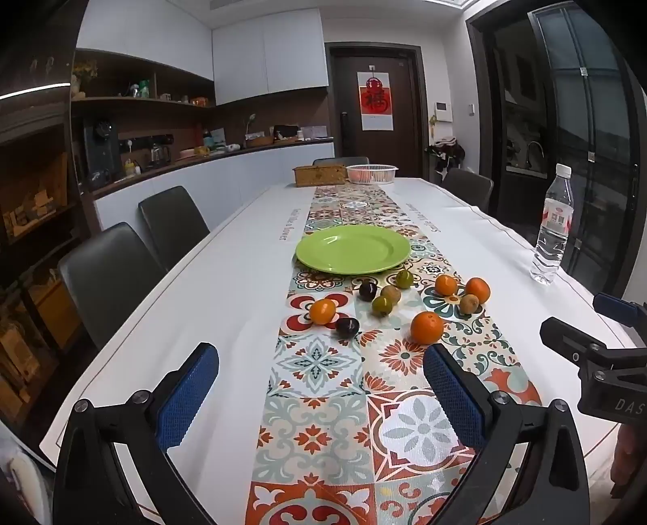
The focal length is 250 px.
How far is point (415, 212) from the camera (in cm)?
69.3
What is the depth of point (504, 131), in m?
1.37
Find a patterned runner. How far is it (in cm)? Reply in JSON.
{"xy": [358, 442], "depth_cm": 17.5}
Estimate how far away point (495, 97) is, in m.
1.25
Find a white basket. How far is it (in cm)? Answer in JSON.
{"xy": [360, 174], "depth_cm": 113.2}
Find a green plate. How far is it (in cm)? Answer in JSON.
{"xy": [354, 248], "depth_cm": 49.0}
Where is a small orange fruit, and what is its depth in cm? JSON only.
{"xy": [477, 286], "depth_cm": 29.9}
